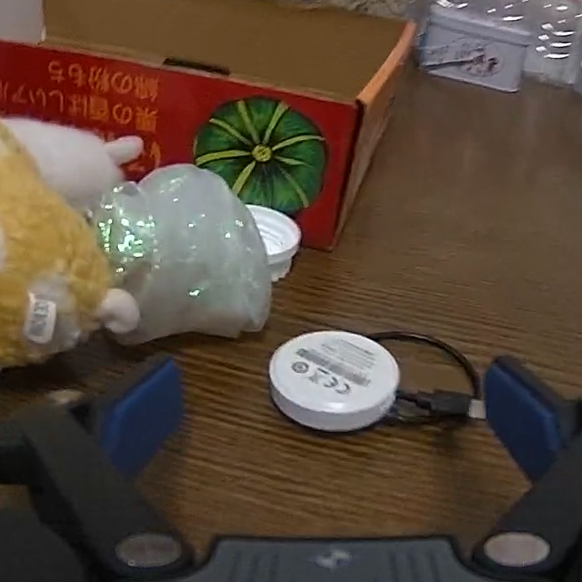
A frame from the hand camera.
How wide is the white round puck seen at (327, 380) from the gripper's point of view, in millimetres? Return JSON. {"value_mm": 39}
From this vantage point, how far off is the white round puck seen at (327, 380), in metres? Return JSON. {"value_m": 0.187}
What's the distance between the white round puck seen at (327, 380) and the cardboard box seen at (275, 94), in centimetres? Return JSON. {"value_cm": 11.8}
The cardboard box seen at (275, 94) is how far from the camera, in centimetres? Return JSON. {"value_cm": 24.8}
